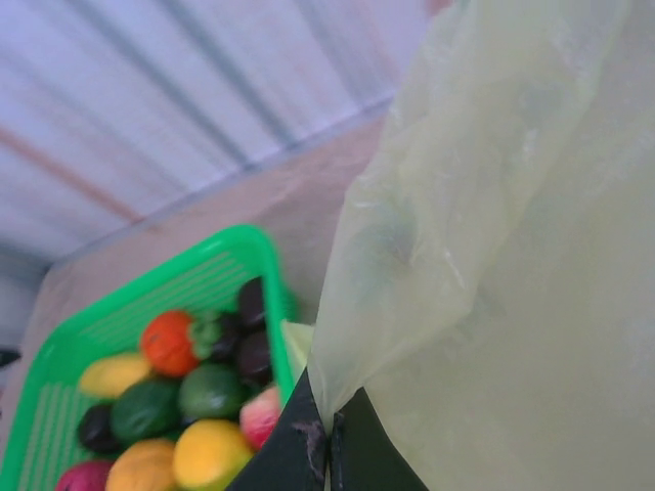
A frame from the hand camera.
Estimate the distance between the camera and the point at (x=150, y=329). I'd estimate 45.6 cm.
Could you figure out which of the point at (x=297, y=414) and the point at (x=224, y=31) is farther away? The point at (x=224, y=31), I'd say.
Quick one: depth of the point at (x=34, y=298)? That's 84.3 cm.
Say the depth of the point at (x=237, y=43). The camera is 48.7 cm from the point at (x=237, y=43).
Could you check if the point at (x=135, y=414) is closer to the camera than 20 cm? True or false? False
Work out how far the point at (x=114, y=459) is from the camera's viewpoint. About 46.1 cm from the camera.
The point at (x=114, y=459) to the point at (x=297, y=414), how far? roughly 50.7 cm
